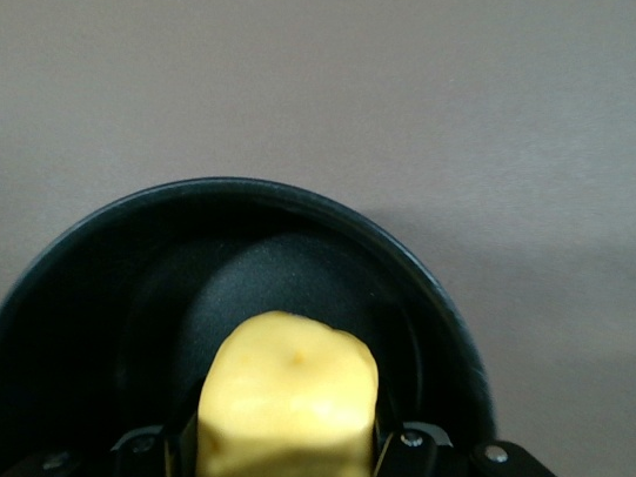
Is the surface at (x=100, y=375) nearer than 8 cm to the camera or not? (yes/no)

no

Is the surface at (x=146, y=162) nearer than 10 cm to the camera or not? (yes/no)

no

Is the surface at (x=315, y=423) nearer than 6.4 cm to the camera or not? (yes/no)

no

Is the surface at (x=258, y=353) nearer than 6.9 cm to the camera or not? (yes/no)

no

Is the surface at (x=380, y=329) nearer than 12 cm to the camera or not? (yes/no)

no

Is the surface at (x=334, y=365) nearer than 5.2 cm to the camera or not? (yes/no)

no

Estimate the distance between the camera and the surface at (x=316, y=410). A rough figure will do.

11 cm

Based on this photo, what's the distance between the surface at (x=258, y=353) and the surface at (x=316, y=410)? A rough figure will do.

2 cm

